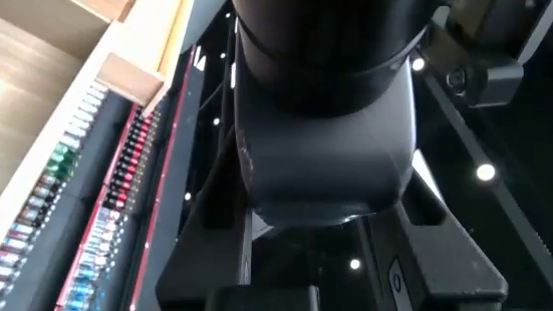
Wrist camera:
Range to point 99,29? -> 31.8 inches.
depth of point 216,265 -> 2.9 inches.
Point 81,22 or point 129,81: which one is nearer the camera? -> Point 81,22.
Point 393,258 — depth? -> 3.3 inches.
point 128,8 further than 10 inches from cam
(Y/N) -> Y.
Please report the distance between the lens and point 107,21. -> 31.4 inches.
